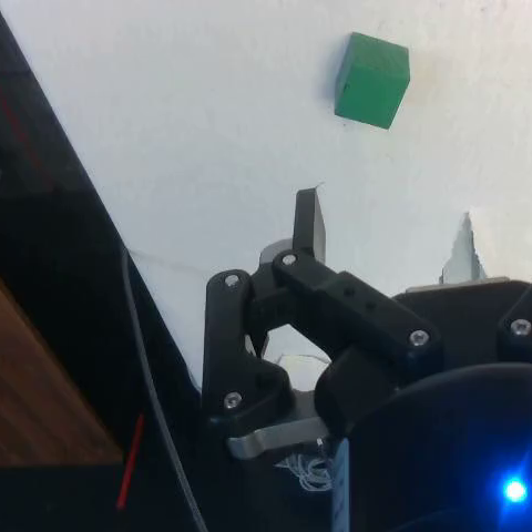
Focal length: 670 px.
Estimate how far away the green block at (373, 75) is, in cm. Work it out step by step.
Real span ≈ 6.6 cm
Endpoints: (360, 121), (384, 41)
Apparent span = sqrt((384 - 360)^2 + (121 - 41)^2) = 84 px
Depth = focal length * real span / apparent span = 670 * 6.6 / 84 = 52.6 cm
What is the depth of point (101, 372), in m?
1.107
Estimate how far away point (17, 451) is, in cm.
116.5
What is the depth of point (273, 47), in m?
0.565
